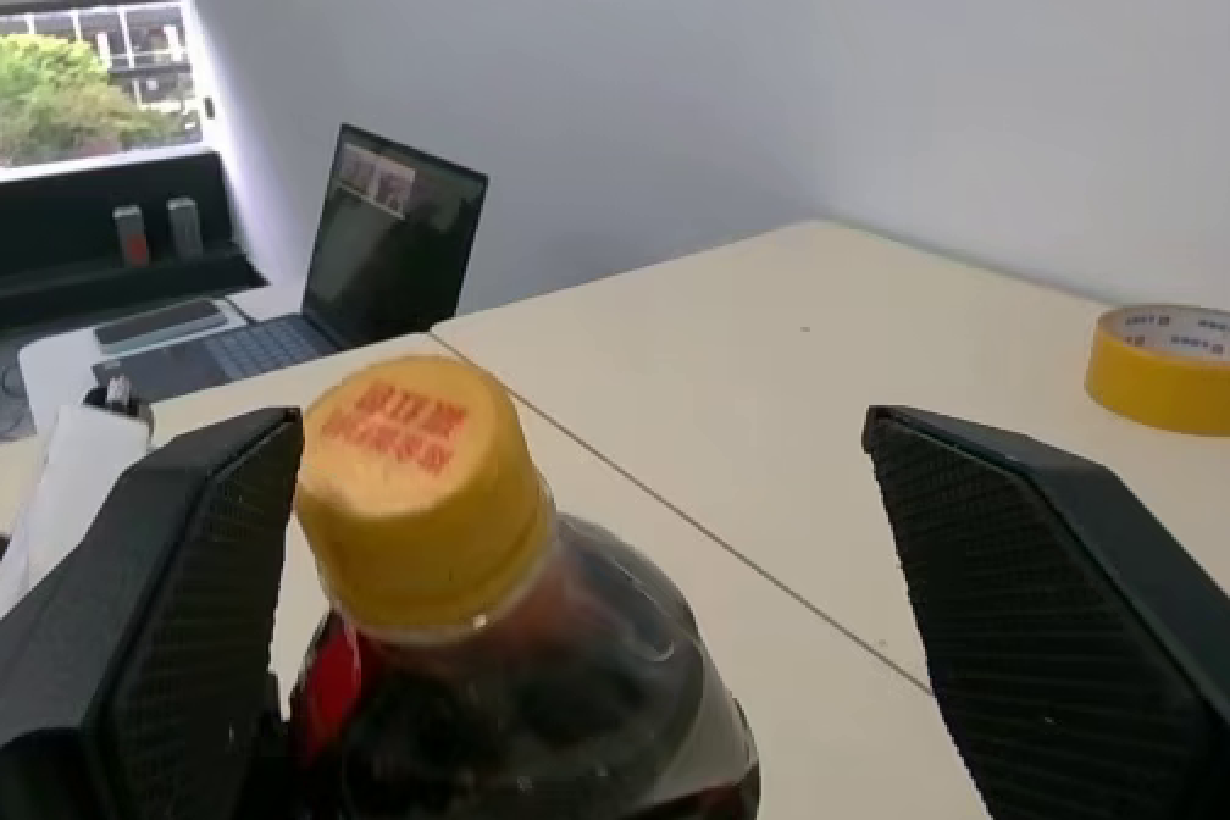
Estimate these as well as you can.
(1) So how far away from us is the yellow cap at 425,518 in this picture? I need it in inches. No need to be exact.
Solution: 3 inches
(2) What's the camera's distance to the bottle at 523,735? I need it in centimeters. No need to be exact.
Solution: 10 centimeters
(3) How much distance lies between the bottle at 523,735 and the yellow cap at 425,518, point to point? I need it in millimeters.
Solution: 27 millimeters
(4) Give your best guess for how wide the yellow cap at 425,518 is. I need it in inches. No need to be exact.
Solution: 1 inch
